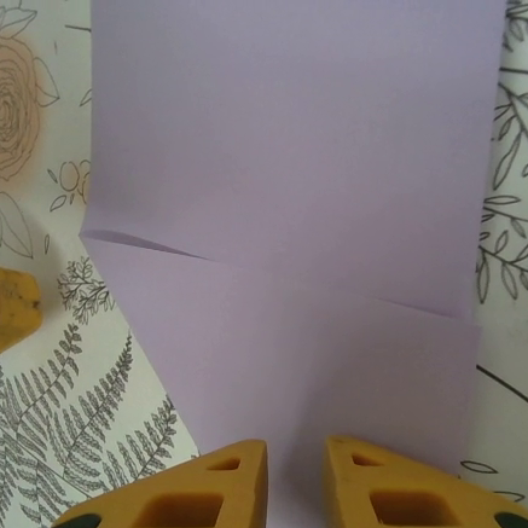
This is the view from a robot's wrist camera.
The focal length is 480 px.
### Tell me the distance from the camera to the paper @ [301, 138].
9.2cm or so.

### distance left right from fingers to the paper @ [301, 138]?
0.1cm to the right to line up with the paper @ [301, 138].

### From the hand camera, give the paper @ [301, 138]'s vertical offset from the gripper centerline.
Estimate: 5.7cm up.

